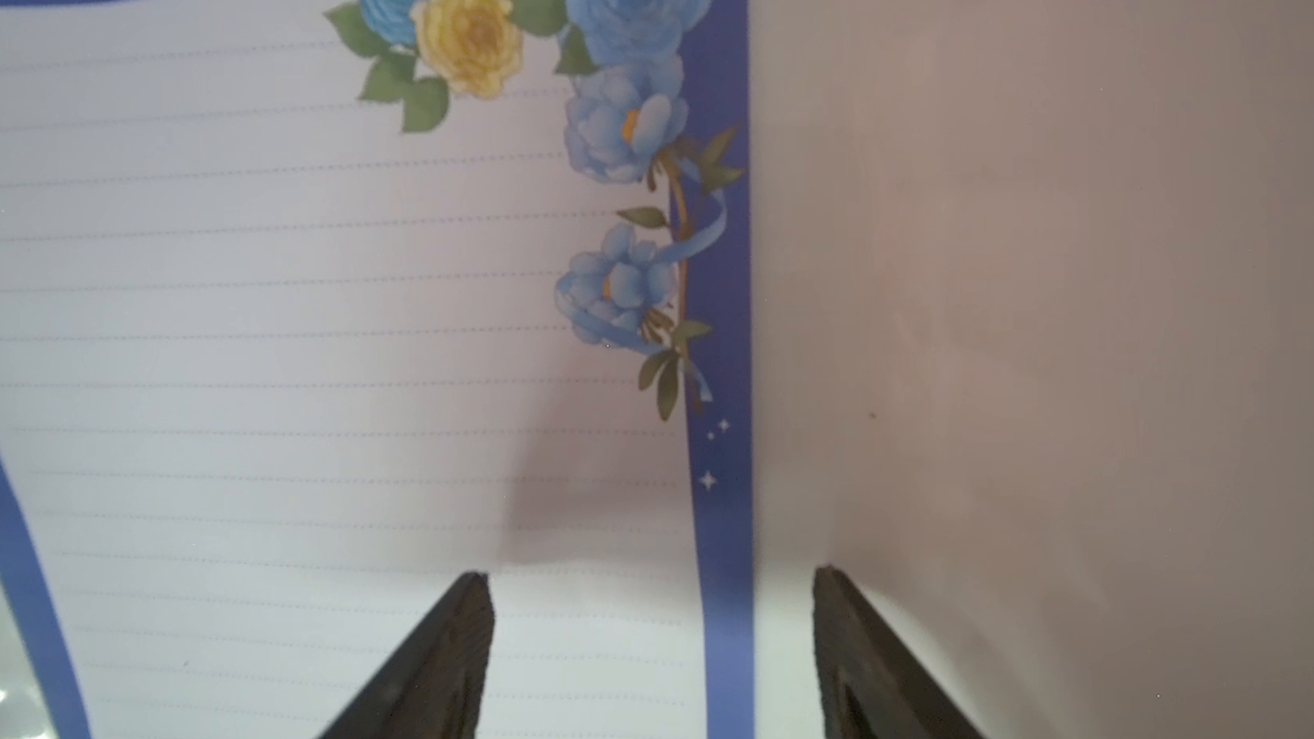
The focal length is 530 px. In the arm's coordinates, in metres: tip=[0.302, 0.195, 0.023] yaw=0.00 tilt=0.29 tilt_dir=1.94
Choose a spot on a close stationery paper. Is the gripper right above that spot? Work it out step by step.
Close stationery paper: at (335, 272)
Spot straight below the gripper: (667, 550)
Offset right in the image ≈ -0.061 m
Offset up in the image ≈ 0.053 m
Image right, in the arm's axes = (cos(yaw), sin(yaw)) = (cos(0.00), sin(0.00)) = (1.000, 0.000)
Image up, in the arm's axes = (-sin(yaw), cos(yaw)) = (0.000, 1.000)
Move = offset right × image right + offset up × image up = -0.061 × (1.000, 0.000) + 0.053 × (0.000, 1.000) = (-0.061, 0.053) m
Goal = tip + move = (0.302, 0.195) + (-0.061, 0.053) = (0.241, 0.248) m
Distance to move = √((-0.061)² + 0.053²) = 0.081 m
Lined up (within 0.02 m)? 0.081 ≥ 0.02, so no
